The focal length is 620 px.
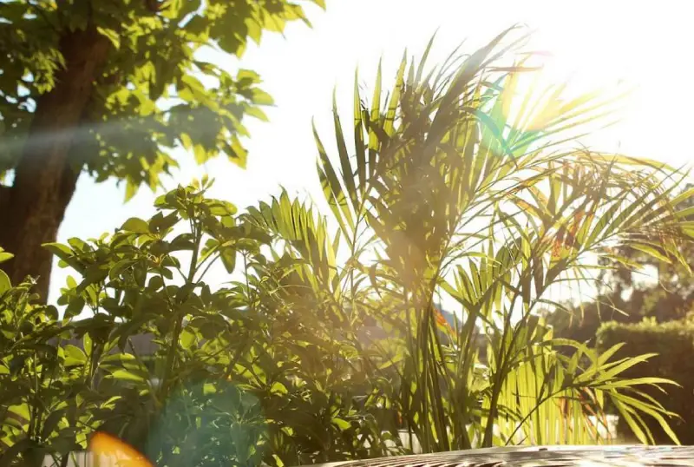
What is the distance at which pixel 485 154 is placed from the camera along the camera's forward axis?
1.81 metres

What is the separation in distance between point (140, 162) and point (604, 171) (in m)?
3.73

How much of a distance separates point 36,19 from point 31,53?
36 cm

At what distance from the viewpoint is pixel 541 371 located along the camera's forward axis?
2.18 meters

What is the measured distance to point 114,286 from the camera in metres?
1.63

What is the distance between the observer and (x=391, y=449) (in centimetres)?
208

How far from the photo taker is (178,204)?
1.61 m

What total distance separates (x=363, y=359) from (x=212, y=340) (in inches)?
20.8

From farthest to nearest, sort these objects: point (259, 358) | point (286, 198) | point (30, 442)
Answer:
point (286, 198) > point (259, 358) > point (30, 442)

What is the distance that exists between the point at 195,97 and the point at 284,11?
102 cm

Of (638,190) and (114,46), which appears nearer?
(638,190)

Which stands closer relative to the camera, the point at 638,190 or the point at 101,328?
the point at 101,328

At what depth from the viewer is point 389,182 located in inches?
70.9

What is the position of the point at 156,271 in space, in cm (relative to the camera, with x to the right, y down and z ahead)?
(-49, 10, 160)

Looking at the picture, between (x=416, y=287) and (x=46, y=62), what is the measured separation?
10.4 ft

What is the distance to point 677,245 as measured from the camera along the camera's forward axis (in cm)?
201

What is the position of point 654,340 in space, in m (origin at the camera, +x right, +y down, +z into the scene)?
(2.90, 1.01, 5.89)

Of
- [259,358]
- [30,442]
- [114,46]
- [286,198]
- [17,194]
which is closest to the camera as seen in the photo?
[30,442]

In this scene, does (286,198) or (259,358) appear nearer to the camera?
(259,358)

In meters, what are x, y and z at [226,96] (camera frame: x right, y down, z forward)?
(-0.92, -1.05, 4.78)

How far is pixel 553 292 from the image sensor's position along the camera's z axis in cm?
195

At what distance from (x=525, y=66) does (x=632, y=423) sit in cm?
124

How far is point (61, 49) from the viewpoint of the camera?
13.7ft
